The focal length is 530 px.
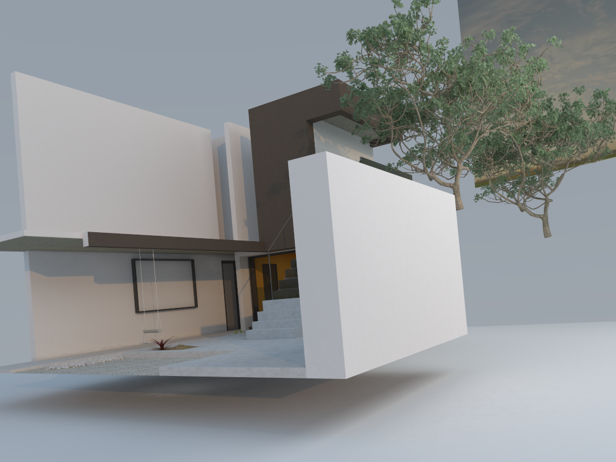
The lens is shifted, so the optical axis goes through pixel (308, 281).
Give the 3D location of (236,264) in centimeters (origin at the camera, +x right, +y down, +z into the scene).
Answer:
(-197, -45, 1468)

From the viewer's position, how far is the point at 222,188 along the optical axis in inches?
629

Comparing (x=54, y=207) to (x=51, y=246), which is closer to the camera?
(x=51, y=246)

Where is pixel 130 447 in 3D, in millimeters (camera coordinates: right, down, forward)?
(-1995, 1863, 5960)

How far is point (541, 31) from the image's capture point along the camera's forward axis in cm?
2083

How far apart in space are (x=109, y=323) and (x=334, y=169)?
26.9 ft

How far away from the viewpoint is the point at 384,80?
477 inches

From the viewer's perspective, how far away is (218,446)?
18.6 feet

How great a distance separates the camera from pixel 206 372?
6.52m

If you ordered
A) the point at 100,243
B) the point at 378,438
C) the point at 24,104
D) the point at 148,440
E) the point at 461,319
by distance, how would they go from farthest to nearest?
the point at 24,104
the point at 100,243
the point at 461,319
the point at 148,440
the point at 378,438

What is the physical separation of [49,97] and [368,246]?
8.71 meters

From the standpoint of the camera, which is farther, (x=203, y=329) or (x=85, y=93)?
(x=203, y=329)

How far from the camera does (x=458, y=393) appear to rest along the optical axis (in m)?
7.33

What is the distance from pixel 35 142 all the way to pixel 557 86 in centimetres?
1857

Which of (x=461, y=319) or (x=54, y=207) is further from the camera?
(x=54, y=207)

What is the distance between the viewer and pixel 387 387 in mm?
8225

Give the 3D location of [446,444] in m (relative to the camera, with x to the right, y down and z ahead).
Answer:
(1.32, 1.55, 5.04)

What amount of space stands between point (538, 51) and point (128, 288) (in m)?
18.3

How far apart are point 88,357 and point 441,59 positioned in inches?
346

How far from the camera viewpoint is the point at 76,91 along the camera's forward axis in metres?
11.7

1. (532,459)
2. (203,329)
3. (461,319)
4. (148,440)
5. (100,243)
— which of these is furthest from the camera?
(203,329)

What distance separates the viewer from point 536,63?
34.7ft

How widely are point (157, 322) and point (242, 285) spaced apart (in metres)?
2.58
